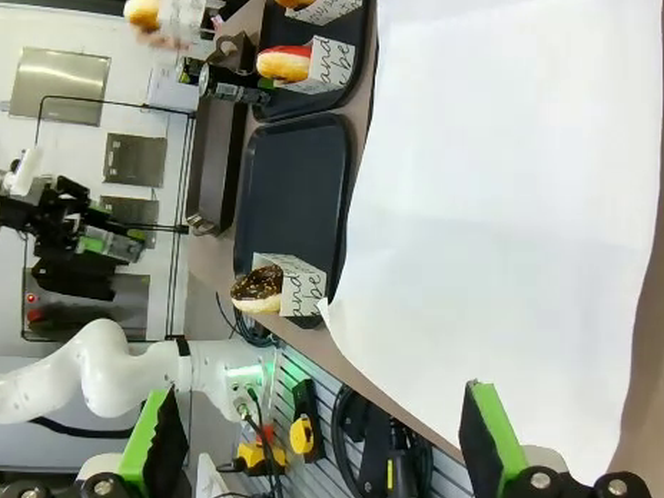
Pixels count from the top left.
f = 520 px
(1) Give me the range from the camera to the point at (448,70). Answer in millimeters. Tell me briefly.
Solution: In this image, the depth of the point at (448,70) is roughly 411 millimeters.
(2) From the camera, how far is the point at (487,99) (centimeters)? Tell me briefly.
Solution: In this image, the depth of the point at (487,99) is roughly 37.7 centimeters.
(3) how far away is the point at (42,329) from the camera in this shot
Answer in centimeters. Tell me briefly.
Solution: The point at (42,329) lies at roughly 343.6 centimeters from the camera.
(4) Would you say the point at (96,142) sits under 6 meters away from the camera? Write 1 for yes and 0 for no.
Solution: 1
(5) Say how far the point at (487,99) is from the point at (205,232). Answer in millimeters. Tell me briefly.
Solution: The real-world distance between the point at (487,99) and the point at (205,232) is approximately 755 millimeters.
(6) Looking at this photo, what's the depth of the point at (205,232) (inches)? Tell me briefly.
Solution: Along the camera's viewing axis, the point at (205,232) is 40.4 inches out.
